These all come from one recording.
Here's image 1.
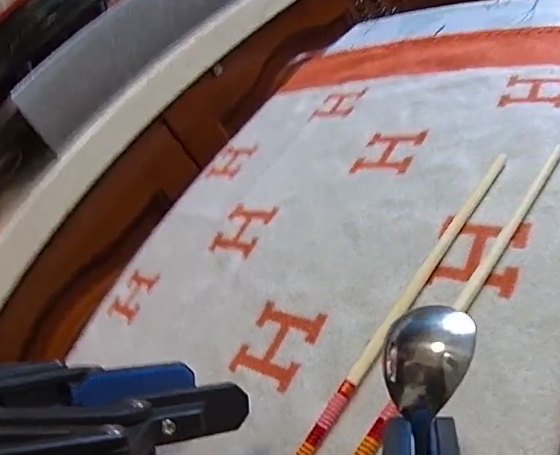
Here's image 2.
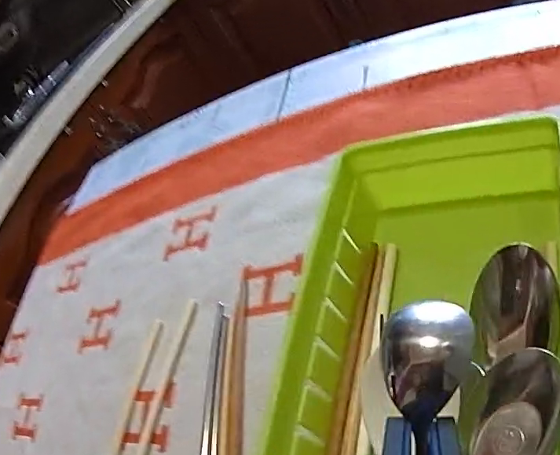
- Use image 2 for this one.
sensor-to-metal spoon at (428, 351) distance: 12cm.
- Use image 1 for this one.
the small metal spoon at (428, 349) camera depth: 13cm.
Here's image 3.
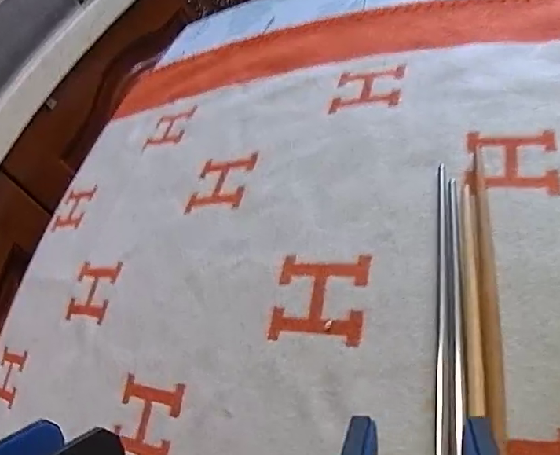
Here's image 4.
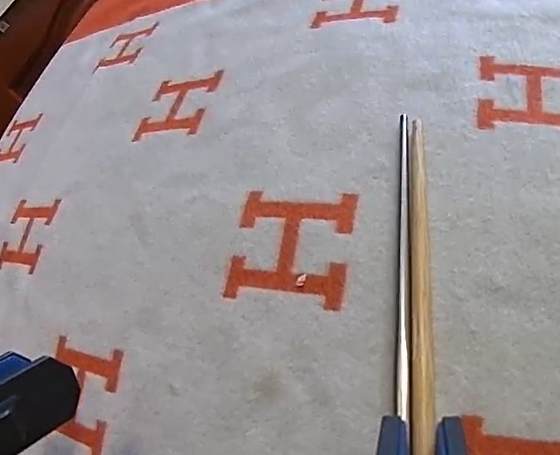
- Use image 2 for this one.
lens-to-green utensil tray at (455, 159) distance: 24cm.
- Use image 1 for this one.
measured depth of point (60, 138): 48cm.
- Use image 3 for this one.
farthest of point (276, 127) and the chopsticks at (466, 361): Point (276, 127).
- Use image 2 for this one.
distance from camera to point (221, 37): 108cm.
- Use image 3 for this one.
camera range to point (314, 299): 22cm.
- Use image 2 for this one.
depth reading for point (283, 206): 34cm.
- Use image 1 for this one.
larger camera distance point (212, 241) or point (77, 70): Point (77, 70).
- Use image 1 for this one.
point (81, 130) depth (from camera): 50cm.
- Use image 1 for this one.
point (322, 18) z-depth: 66cm.
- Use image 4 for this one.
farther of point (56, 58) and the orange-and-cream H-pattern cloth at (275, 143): Point (56, 58).
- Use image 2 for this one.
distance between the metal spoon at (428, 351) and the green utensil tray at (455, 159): 14cm.
